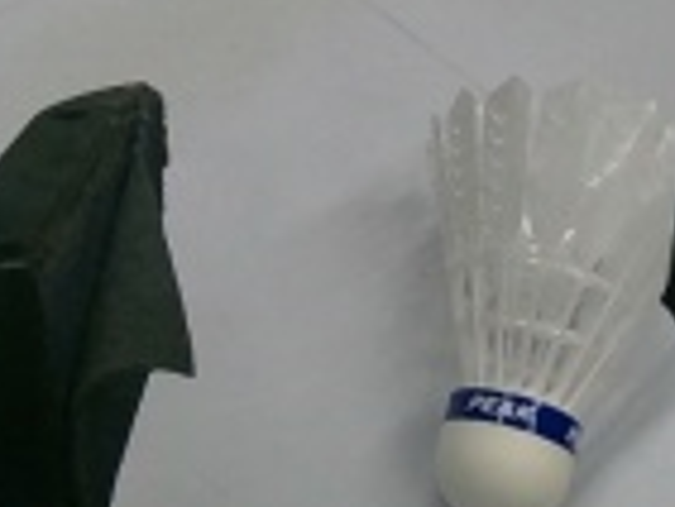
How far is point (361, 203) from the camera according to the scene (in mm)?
243

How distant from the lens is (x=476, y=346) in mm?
195

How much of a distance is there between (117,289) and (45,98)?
167 millimetres

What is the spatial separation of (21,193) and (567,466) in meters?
0.129

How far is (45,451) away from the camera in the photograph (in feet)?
0.267

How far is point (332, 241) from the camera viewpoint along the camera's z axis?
23.5 centimetres

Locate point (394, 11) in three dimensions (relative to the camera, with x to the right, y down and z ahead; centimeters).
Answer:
(1.6, -6.6, 28.3)

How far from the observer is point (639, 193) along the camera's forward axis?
19.2 centimetres

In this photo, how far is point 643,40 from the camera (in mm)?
292

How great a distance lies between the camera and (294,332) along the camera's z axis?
220 millimetres

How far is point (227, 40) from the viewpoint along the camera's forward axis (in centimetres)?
26.7

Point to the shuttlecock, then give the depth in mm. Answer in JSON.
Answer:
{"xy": [524, 308], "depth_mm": 191}

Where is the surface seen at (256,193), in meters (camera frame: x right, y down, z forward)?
(-0.018, -0.014, 0.239)

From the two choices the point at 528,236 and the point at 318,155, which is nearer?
the point at 528,236

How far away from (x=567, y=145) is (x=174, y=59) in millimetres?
112

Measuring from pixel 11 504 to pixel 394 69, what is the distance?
203 mm

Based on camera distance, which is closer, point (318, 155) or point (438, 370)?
point (438, 370)
